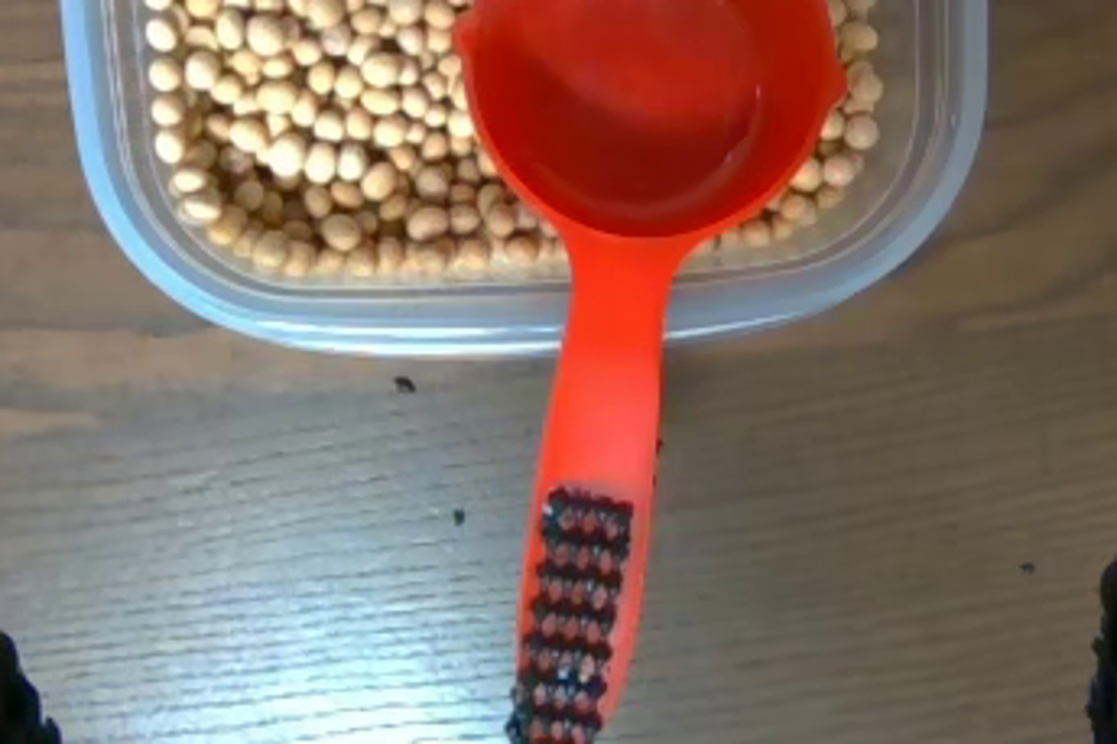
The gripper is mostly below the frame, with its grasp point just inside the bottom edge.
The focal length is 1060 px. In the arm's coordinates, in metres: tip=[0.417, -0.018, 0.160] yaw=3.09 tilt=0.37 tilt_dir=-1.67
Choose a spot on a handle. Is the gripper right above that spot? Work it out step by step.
Handle: at (595, 462)
Going straight down, the gripper lands at: (524, 494)
Error right in the image ≈ 0.012 m
Error up in the image ≈ 0.007 m
Image right, in the arm's axes = (cos(yaw), sin(yaw)) = (cos(3.09), sin(3.09)) = (-0.999, 0.052)
Image up, in the arm's axes = (-sin(yaw), cos(yaw)) = (-0.052, -0.999)
Move = error right · image right + error up · image up = 0.012 · (-0.999, 0.052) + 0.007 · (-0.052, -0.999) = (-0.012, -0.006) m
Target = tip + move = (0.417, -0.018) + (-0.012, -0.006) = (0.405, -0.024) m
Distance to move = √((-0.012)² + (-0.006)²) = 0.013 m
Lined up (within 0.02 m)? 0.013 < 0.02, so yes
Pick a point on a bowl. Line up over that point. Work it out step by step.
Bowl: at (748, 287)
Going straight down, the gripper lands at: (524, 494)
Error right in the image ≈ 0.041 m
Error up in the image ≈ 0.037 m
Image right, in the arm's axes = (cos(yaw), sin(yaw)) = (cos(3.09), sin(3.09)) = (-0.999, 0.052)
Image up, in the arm's axes = (-sin(yaw), cos(yaw)) = (-0.052, -0.999)
Move = error right · image right + error up · image up = 0.041 · (-0.999, 0.052) + 0.037 · (-0.052, -0.999) = (-0.043, -0.035) m
Target = tip + move = (0.417, -0.018) + (-0.043, -0.035) = (0.374, -0.053) m
Distance to move = √((-0.043)² + (-0.035)²) = 0.055 m
Already lined up (within 0.02 m)? 0.055 ≥ 0.02, so no
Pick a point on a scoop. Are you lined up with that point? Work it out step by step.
Scoop: at (654, 82)
Going straight down, the gripper lands at: (524, 494)
Error right in the image ≈ 0.023 m
Error up in the image ≈ 0.074 m
Image right, in the arm's axes = (cos(yaw), sin(yaw)) = (cos(3.09), sin(3.09)) = (-0.999, 0.052)
Image up, in the arm's axes = (-sin(yaw), cos(yaw)) = (-0.052, -0.999)
Move = error right · image right + error up · image up = 0.023 · (-0.999, 0.052) + 0.074 · (-0.052, -0.999) = (-0.027, -0.073) m
Target = tip + move = (0.417, -0.018) + (-0.027, -0.073) = (0.390, -0.091) m
Distance to move = √((-0.027)² + (-0.073)²) = 0.078 m
Lined up (within 0.02 m)? 0.078 ≥ 0.02, so no
